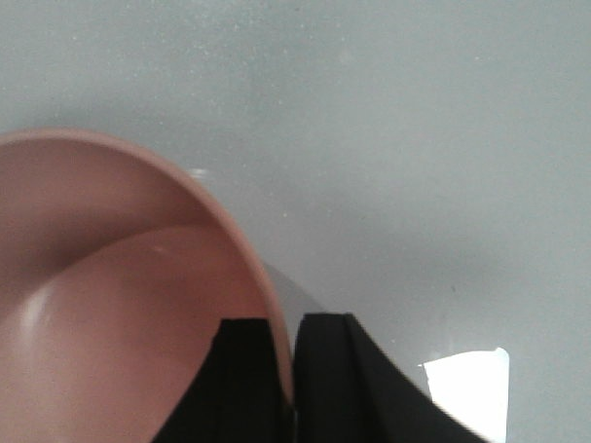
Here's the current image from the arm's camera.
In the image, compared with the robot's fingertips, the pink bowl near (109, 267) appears higher.
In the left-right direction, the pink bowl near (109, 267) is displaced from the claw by 59 mm left.
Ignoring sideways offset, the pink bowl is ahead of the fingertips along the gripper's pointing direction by 47 mm.
